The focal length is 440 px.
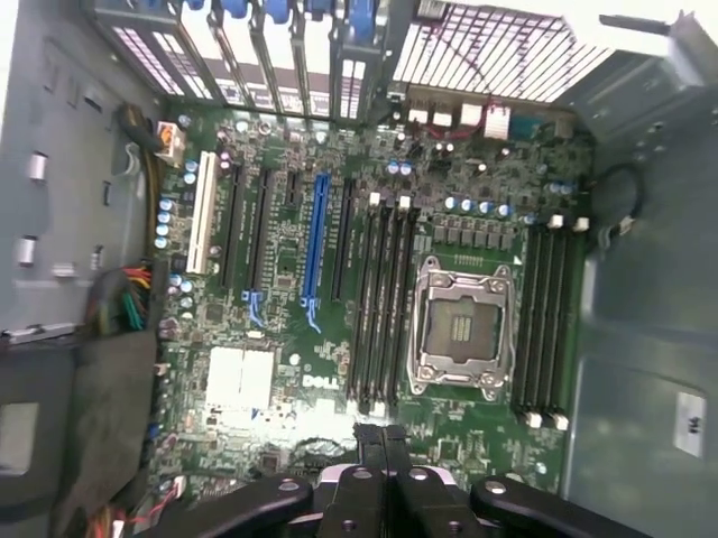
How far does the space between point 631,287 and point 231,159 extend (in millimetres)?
289

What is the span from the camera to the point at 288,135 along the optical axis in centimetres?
32.8

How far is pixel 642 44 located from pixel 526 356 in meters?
0.21

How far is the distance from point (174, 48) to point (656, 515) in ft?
1.23

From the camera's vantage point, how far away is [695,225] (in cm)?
23.7

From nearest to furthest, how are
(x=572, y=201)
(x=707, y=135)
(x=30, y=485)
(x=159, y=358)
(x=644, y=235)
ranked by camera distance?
1. (x=30, y=485)
2. (x=707, y=135)
3. (x=644, y=235)
4. (x=159, y=358)
5. (x=572, y=201)

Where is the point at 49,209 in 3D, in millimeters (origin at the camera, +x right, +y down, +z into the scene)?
(-149, -32, 211)

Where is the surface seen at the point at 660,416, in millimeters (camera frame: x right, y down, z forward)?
(172, 81, 249)

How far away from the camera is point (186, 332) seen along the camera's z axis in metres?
0.32

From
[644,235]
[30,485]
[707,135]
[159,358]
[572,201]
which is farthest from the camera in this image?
[572,201]

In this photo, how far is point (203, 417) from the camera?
0.32m

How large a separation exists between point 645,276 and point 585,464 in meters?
0.14

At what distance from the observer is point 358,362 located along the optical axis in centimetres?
32.6

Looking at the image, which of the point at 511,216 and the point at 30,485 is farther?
the point at 511,216

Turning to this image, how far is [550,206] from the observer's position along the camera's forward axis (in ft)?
1.11

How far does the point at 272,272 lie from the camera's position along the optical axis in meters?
0.32

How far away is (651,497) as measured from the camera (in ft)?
0.81

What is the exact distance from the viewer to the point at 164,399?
317mm

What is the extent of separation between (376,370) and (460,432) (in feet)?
0.26

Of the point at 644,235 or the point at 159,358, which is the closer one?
the point at 644,235

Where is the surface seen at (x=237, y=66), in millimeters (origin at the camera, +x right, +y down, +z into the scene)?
(-72, -124, 262)

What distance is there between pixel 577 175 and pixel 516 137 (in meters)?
0.06

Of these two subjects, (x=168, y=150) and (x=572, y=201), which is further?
(x=572, y=201)
